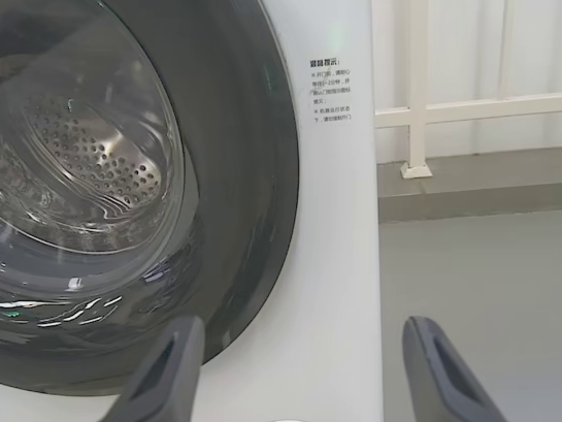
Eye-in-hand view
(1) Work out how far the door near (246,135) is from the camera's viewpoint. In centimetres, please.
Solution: 36.7 centimetres
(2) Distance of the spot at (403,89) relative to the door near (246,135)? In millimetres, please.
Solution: 937 millimetres
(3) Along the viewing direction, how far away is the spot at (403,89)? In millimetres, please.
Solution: 1221 millimetres
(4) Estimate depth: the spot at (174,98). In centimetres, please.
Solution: 37.9 centimetres
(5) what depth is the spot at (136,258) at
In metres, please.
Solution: 0.483 metres
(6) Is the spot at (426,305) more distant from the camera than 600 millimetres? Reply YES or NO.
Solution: YES
